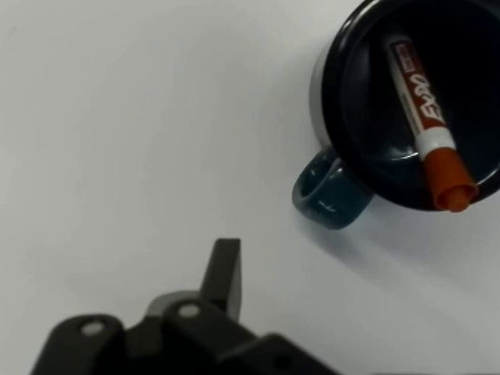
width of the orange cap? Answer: To fit around the orange cap, the fingers should spread 1.7 cm.
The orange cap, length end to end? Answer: The estimated length of the orange cap is 3.0 cm.
